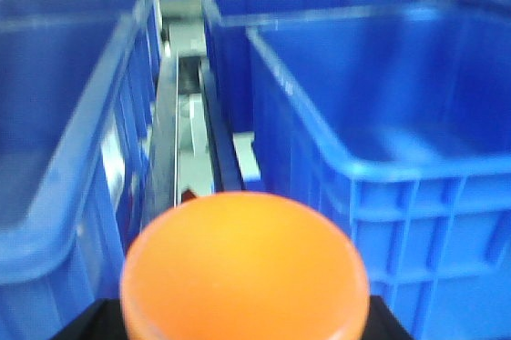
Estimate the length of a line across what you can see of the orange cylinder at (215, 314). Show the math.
Actual size ~ 4.3 cm
Opposite edges: (123, 314), (367, 314)
Size in pixels = 367 - 123 = 244 px
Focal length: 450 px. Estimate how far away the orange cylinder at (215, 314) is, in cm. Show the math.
Depth = focal length * actual size / size in pixels = 450 * 4.3 / 244 = 7.9 cm
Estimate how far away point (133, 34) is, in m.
0.494
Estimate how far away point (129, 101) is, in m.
0.476
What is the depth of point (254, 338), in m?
0.075
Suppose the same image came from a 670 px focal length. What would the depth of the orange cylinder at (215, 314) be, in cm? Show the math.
Depth = focal length * actual size / size in pixels = 670 * 4.3 / 244 = 11.8 cm
